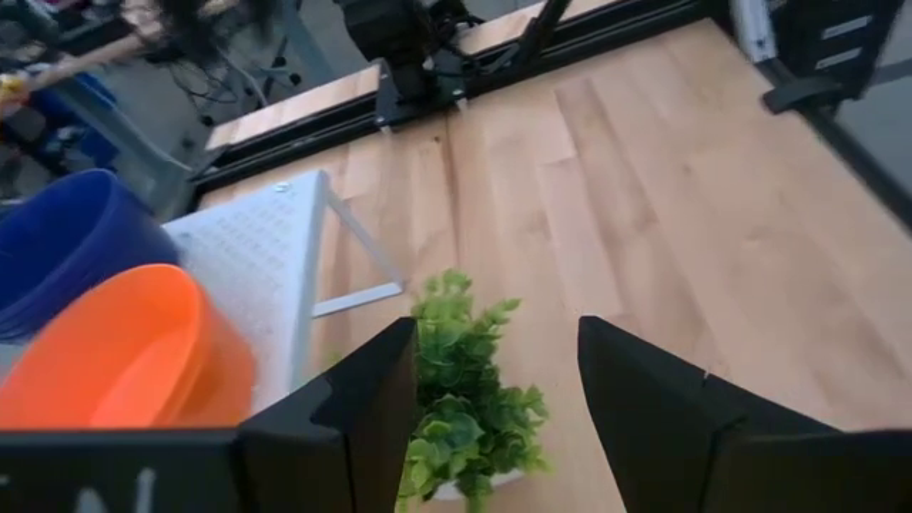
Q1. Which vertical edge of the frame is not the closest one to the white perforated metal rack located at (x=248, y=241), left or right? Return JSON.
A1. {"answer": "right"}

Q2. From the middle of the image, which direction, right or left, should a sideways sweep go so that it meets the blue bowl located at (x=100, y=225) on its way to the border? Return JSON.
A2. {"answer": "left"}

